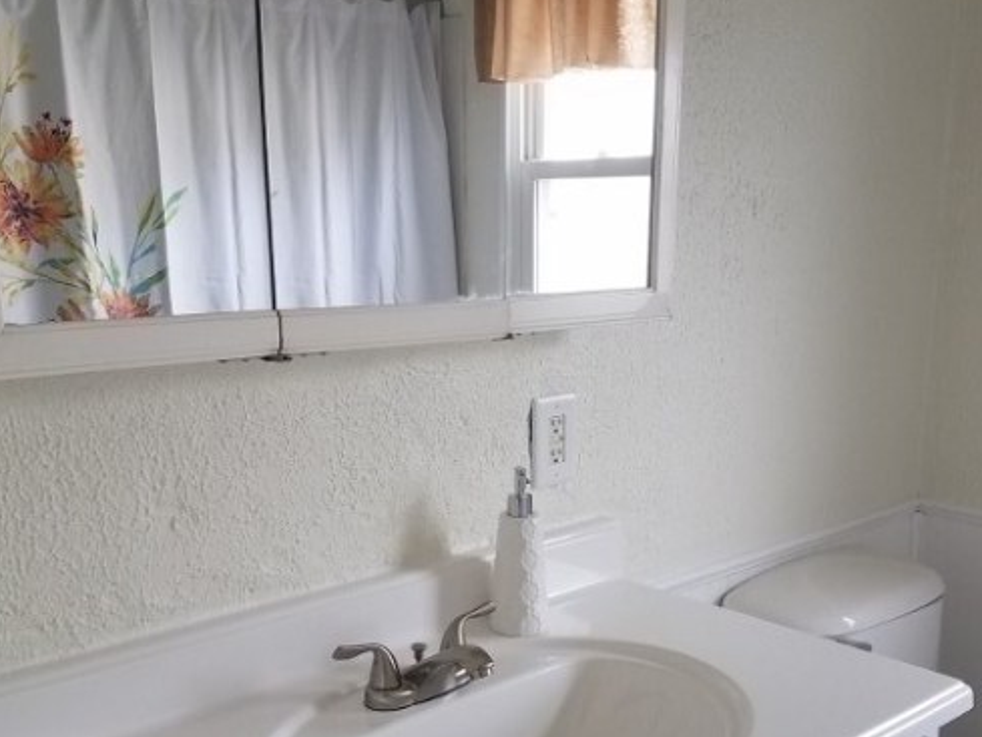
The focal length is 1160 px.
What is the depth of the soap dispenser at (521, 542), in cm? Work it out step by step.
Opposite edges: (521, 467), (517, 638)
Physical span ≈ 22.1 cm
Apparent span = √((521 - 517)² + (638 - 467)²) = 171 px
Depth = focal length × physical span / apparent span = 1160 × 22.1 / 171 = 149.9 cm
